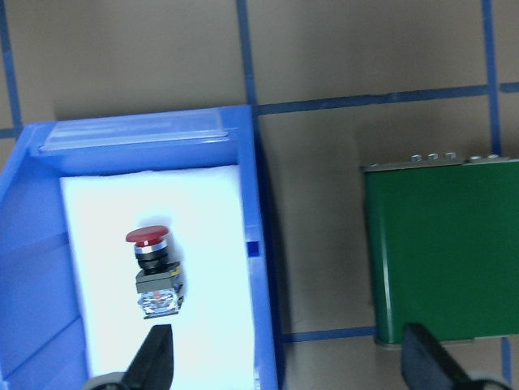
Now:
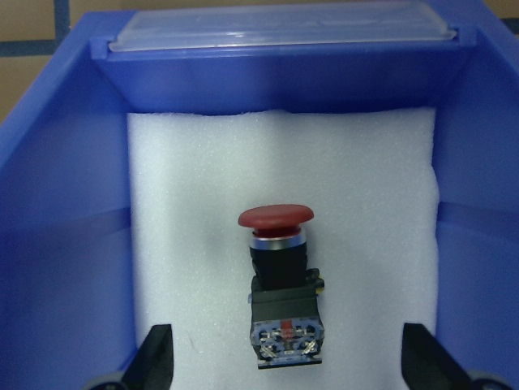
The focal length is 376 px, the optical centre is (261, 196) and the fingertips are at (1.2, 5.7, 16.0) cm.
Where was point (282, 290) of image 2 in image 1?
[152, 275]
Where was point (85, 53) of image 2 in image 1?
[26, 154]
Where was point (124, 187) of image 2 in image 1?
[62, 221]
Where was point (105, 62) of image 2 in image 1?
[38, 157]
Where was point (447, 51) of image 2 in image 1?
[223, 141]
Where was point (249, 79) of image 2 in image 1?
[126, 158]
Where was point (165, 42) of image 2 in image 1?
[73, 144]
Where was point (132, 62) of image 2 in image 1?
[54, 155]
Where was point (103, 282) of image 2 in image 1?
[52, 276]
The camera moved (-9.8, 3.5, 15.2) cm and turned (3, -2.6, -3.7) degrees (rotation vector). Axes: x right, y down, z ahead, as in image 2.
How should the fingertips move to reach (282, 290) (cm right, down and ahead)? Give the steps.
In image 1: (152, 275)
Lens distortion: small
With the camera's turn undone = (152, 275) rotated by (-3, 2.6, 3.7) degrees = (164, 288)
Shift in x = 164 − 282 = -118 px
Pixels from centre = 164 − 261 = -97 px
Depth = (focal length × move right − pixels from centre × move ahead) ÷ shift = (376 × (-9.8) − (-97) × 15.2) ÷ (-118) = (-3684.8 − (-1474.4)) ÷ (-118) = -2210.4 ÷ (-118) = 18.7 cm
Right of the camera = (x − centre x) × depth ÷ focal length = (282 − 261) × 18.7 ÷ 376 = 1.0 cm
Down from the camera = (y − centre y) × depth ÷ focal length = (290 − 196) × 18.7 ÷ 376 = 4.7 cm
Offset = (right, down, depth) − fingertips = (1.0, 4.7, 18.7) − (1.2, 5.7, 16.0) = (-0.2, -1.0, 2.7) cm
Between the fingers? no
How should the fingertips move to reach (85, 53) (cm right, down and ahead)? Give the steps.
In image 1: (26, 154)
Lens distortion: small
With the camera's turn undone = (26, 154) rotated by (-3, 2.6, 3.7) degrees = (53, 161)
Shift in y = 161 − 53 = 108 px
Pixels from centre = 161 − 196 = -35 px
Depth = (focal length × move down − pixels from centre × move ahead) ÷ shift = (376 × 3.5 − (-35) × 15.2) ÷ 108 = (1316 − (-532)) ÷ 108 = 1848 ÷ 108 = 17.1 cm
Right of the camera = (x − centre x) × depth ÷ focal length = (85 − 261) × 17.1 ÷ 376 = -8.0 cm
Down from the camera = (y − centre y) × depth ÷ focal length = (53 − 196) × 17.1 ÷ 376 = -6.5 cm
Offset = (right, down, depth) − fingertips = (-8.0, -6.5, 17.1) − (1.2, 5.7, 16.0) = (-9.2, -12.2, 1.1) cm
Between the fingers? no
